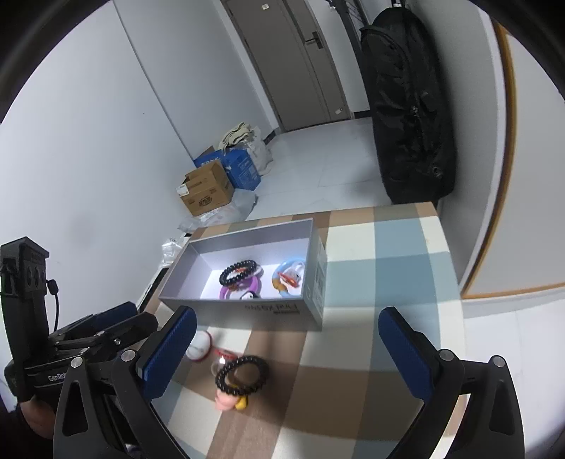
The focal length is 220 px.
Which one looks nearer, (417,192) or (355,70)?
(417,192)

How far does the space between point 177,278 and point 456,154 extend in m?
0.538

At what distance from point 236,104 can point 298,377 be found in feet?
7.139

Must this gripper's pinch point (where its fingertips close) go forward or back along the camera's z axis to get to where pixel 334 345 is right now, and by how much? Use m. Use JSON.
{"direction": "forward", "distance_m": 0.053}

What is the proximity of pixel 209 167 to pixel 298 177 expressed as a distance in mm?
581

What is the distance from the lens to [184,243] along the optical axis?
1.079 m

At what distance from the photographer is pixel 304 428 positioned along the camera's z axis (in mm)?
133

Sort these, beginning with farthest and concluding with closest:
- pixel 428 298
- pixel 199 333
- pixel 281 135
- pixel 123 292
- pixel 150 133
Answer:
pixel 281 135 > pixel 150 133 > pixel 123 292 > pixel 199 333 > pixel 428 298

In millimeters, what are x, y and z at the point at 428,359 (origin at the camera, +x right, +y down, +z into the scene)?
(51, 42, 59)

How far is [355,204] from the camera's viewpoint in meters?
1.003

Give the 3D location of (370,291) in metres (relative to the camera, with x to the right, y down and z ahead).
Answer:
(0.084, 0.047, 0.209)

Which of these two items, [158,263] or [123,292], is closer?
[123,292]

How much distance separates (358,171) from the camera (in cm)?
121.3

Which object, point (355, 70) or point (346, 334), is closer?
point (346, 334)

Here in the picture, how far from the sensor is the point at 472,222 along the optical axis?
29.3cm

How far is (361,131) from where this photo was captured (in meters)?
1.693

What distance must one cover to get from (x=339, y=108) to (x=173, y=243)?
2125 millimetres

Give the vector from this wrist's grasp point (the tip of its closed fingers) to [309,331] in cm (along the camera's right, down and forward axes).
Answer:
(1.9, 4.8, 7.3)

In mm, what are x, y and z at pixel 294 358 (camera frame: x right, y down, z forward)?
(5, 107, 186)

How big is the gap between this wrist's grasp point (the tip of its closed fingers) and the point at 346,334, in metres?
0.091

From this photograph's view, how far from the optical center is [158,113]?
3.203 ft

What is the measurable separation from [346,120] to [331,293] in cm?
241.9

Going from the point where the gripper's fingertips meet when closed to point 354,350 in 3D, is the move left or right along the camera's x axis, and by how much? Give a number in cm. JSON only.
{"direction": "right", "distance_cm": 5.8}

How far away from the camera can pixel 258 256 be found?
0.280m

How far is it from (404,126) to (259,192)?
1.196m

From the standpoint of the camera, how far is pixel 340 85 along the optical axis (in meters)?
1.794

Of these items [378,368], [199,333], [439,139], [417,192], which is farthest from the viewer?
[417,192]
